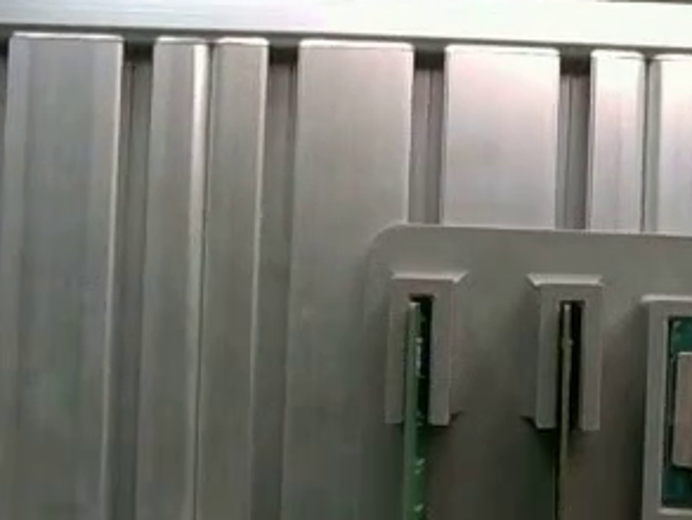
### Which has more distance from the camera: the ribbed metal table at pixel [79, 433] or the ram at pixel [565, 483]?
ribbed metal table

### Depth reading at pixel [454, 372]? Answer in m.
0.243

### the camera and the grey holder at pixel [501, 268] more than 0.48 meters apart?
nope

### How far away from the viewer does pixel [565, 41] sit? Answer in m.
0.252

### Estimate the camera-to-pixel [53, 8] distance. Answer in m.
0.270

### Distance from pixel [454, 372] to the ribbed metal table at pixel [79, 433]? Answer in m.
0.104

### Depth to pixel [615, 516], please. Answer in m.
0.234

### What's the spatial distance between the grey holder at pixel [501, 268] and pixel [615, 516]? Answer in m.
0.072

